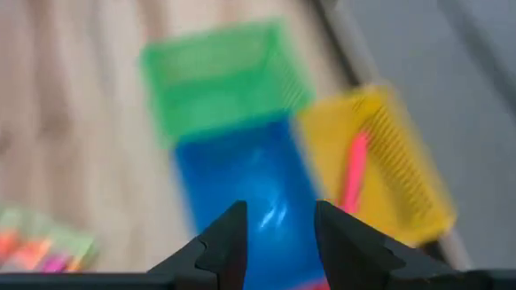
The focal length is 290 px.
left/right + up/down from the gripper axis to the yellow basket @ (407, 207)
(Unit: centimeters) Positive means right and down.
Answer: [15.3, 9.8]
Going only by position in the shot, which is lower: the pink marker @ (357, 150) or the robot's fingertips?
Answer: The robot's fingertips
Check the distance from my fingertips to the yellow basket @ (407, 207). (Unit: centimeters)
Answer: 25.2
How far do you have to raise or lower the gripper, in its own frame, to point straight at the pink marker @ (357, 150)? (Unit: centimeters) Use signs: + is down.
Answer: 4.7
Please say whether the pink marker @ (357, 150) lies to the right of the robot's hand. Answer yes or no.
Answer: Yes
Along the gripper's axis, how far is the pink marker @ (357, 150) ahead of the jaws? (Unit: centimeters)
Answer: 21.5
